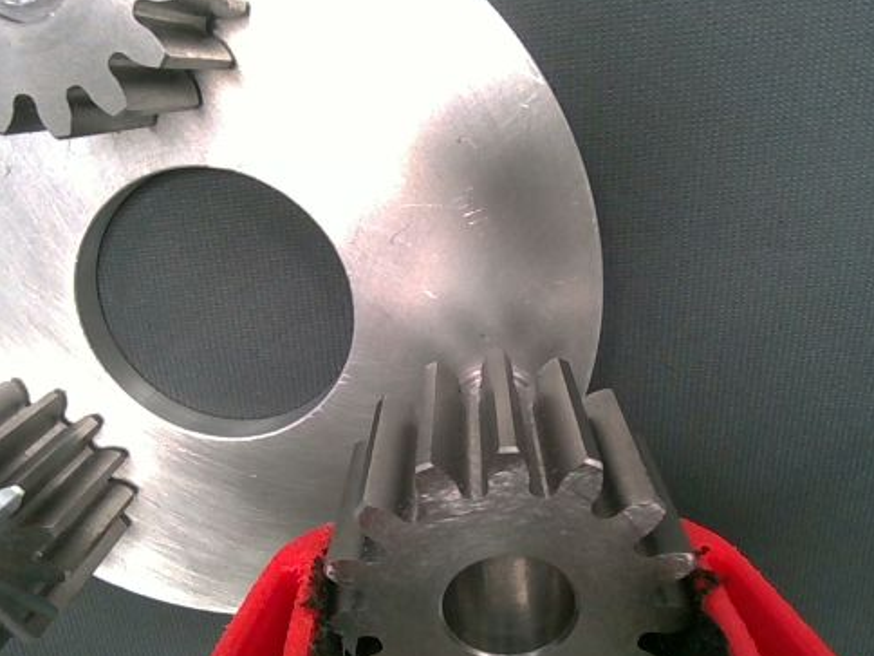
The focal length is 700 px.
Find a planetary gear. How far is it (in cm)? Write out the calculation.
Location: (511, 552)
Opposite edges: (342, 631), (649, 470)
Apparent size = √((649 − 342)² + (631 − 470)²) = 347 px
True size ≈ 4.0 cm
Depth = focal length × true size / apparent size = 700 × 4.0 / 347 = 8.1 cm
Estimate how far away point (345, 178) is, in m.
0.116
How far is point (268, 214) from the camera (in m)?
0.123
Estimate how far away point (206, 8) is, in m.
0.095
